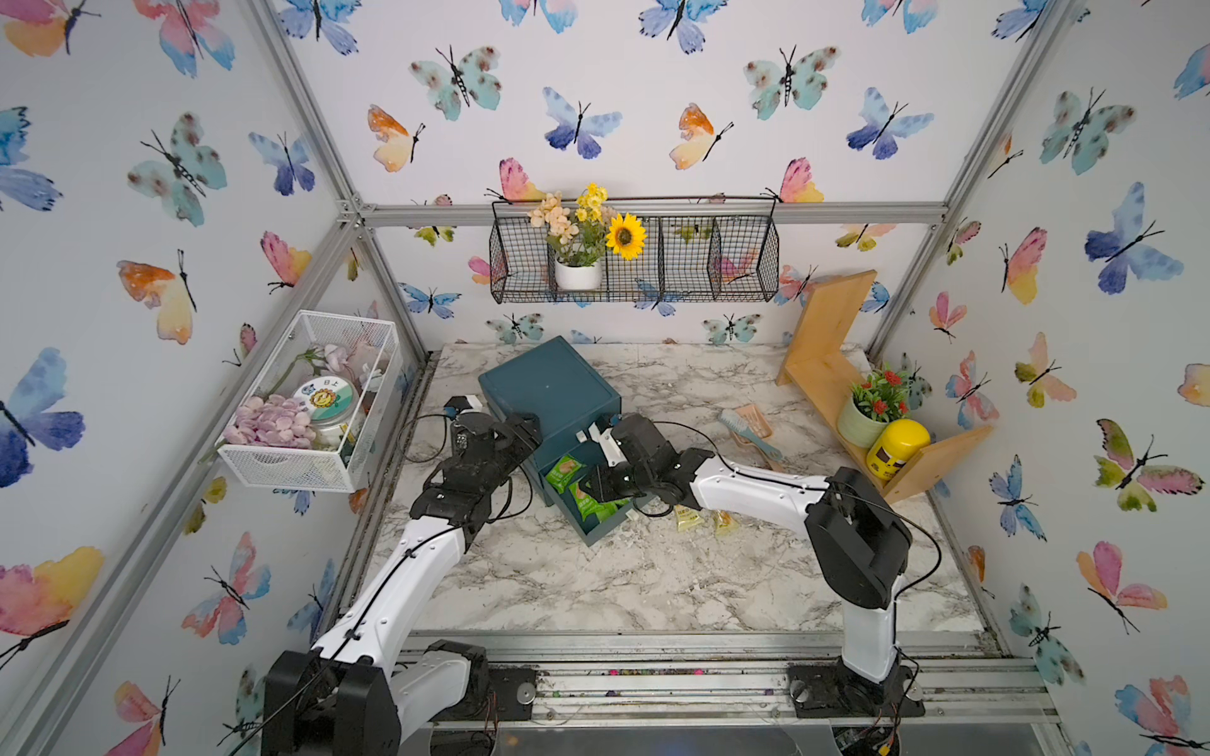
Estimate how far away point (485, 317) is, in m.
1.199
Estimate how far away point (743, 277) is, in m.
1.111
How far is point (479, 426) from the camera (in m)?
0.621
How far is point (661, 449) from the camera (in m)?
0.709
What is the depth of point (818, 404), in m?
1.034
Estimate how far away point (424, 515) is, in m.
0.566
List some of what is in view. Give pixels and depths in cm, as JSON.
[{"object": "white pot with flowers", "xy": [587, 275], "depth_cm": 94.2}, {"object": "wooden zigzag shelf", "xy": [814, 363], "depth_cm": 110.2}, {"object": "round green tin", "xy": [326, 398], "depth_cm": 66.7}, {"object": "pink artificial flowers", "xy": [278, 421], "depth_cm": 60.6}]
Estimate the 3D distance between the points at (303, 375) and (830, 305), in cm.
97.2
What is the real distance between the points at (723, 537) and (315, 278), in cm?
86.6
